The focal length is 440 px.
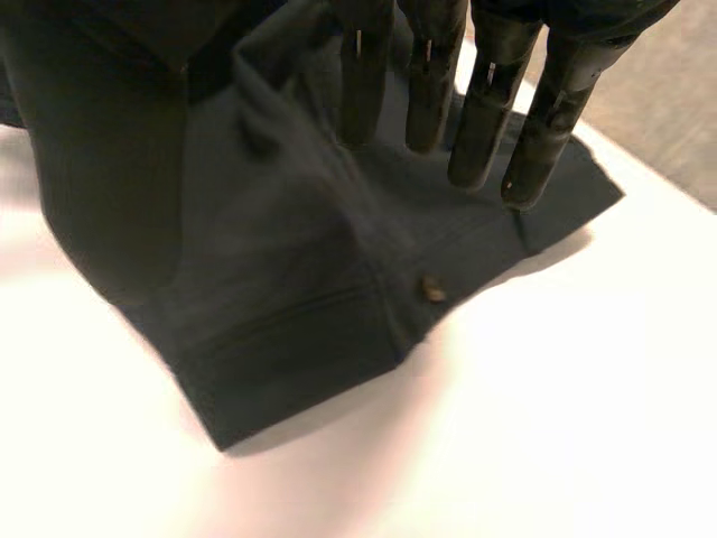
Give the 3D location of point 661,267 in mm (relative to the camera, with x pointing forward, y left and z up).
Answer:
(456, -320, -2)

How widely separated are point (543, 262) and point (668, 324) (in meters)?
0.123

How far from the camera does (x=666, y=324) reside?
1.309 ft

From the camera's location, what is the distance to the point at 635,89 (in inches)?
25.41

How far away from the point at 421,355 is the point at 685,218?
44.9cm

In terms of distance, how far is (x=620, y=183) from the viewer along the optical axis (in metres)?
0.569

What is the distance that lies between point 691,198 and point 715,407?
37.5 centimetres

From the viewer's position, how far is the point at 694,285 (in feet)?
1.473

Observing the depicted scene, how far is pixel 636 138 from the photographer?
656 mm

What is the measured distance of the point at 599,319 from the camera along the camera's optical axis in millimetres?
384

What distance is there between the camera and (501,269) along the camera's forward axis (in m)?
0.391

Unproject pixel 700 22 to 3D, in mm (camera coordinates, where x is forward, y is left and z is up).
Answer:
(576, -455, 318)

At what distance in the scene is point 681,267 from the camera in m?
0.467

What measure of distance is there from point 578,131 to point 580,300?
1.290 ft

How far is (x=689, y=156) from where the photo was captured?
24.03 inches

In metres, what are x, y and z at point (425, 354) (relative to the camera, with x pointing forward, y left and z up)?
(0.321, -0.051, -0.065)
